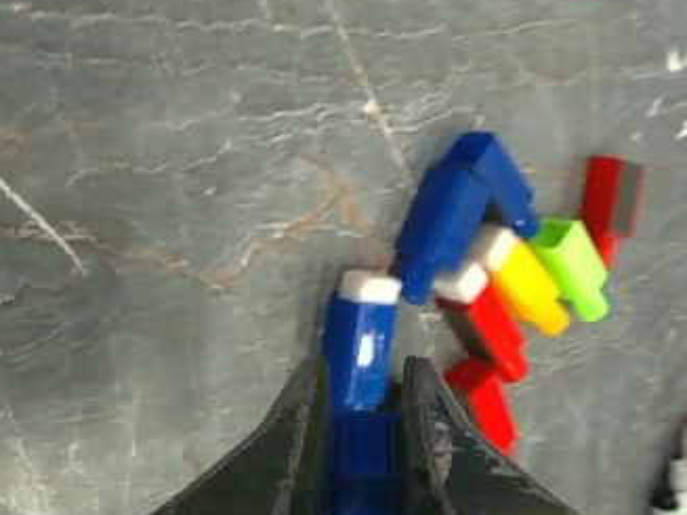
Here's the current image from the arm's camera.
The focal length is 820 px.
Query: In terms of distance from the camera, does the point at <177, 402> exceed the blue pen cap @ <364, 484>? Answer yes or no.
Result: yes
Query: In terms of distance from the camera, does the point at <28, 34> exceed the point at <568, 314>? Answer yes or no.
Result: no
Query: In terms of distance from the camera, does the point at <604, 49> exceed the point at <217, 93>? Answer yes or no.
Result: yes
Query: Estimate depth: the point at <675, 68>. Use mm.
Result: That's 266 millimeters.
